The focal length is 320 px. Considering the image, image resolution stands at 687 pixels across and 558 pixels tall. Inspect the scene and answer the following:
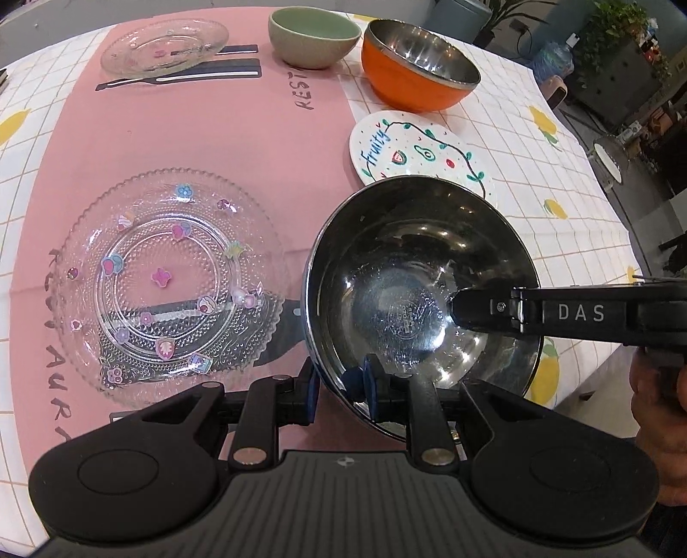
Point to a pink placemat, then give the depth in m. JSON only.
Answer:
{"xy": [206, 129], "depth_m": 0.233}

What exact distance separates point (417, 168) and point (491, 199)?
8.6cm

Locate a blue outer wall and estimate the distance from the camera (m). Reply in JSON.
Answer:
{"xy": [423, 275], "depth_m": 0.189}

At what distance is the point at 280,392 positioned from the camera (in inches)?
3.88

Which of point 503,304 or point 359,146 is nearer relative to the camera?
point 503,304

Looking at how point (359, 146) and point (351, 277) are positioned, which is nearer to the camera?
point (351, 277)

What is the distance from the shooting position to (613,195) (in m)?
1.532

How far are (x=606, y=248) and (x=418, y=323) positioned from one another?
433 millimetres

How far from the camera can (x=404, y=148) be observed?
11.30 inches

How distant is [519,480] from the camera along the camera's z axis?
47mm

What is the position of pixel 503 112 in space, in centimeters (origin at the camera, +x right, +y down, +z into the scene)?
(25.4, -27.8, 41.4)

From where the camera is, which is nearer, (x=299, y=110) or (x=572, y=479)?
(x=572, y=479)

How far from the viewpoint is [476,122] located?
36.7 centimetres

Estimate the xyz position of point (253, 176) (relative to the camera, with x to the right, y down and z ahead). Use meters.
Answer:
(-0.070, -0.084, 0.229)

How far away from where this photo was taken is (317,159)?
253 millimetres

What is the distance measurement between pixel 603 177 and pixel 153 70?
191.7 cm

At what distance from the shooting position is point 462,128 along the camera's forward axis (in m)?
0.347

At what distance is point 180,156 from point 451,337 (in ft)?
0.779

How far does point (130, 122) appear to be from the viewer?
214mm
